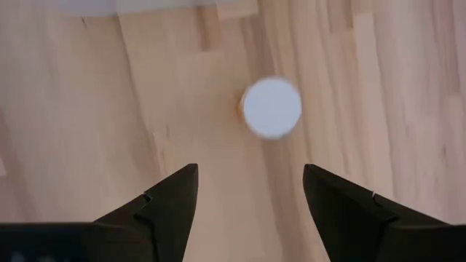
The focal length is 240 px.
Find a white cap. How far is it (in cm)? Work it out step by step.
Pixel: (271, 108)
Endpoints: (247, 124), (297, 90)
Apparent span = √((297 − 247)² + (124 − 90)²) = 60 px
Physical span ≈ 4.7 cm
Distance = focal length × physical span ÷ apparent span = 240 × 4.7 ÷ 60 = 18.8 cm
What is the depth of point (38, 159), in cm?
22.9
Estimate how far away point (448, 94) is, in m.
0.266
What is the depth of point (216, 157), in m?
0.247
